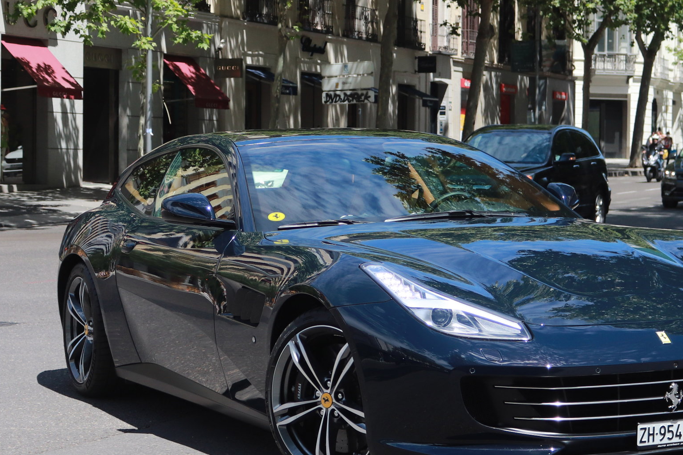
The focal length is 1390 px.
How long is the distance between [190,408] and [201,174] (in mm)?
1289

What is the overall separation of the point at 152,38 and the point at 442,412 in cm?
2619

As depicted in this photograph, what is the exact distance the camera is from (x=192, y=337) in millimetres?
6145

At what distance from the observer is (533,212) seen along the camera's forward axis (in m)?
6.37

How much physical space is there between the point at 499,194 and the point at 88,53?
29.9 m

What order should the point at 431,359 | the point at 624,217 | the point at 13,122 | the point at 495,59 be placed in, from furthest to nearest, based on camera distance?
the point at 495,59
the point at 13,122
the point at 624,217
the point at 431,359

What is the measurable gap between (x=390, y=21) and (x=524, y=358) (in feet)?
108

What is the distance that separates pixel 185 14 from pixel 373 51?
59.9 ft

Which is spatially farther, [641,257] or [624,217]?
[624,217]

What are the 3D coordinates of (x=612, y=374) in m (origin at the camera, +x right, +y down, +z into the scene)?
(0.94, 0.51, 4.76)

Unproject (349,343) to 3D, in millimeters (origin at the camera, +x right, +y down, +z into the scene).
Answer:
(30, 422, 5053)

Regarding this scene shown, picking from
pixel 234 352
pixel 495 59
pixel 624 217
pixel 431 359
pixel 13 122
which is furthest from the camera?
pixel 495 59

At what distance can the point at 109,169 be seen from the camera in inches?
1444

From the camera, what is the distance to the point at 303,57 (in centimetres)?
4321

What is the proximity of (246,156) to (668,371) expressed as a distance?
2.33 meters

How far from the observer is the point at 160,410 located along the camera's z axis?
7103 mm

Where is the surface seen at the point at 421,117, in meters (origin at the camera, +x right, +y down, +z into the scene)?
(3.14, -4.30, 54.10)

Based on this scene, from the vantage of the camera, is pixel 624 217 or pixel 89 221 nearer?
pixel 89 221

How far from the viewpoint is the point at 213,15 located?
127 feet

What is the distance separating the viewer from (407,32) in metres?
51.6

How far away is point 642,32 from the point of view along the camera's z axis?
161 ft

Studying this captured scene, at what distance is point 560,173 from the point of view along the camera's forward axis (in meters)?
20.9

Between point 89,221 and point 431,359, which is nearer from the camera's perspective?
point 431,359
